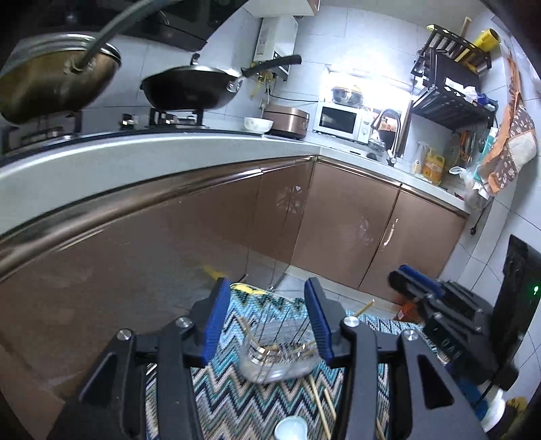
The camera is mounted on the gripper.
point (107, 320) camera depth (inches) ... 7
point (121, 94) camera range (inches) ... 19
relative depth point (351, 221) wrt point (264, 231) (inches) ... 14
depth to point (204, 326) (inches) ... 3
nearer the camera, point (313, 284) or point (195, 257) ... point (313, 284)
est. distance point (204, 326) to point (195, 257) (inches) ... 11
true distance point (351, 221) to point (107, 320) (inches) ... 41
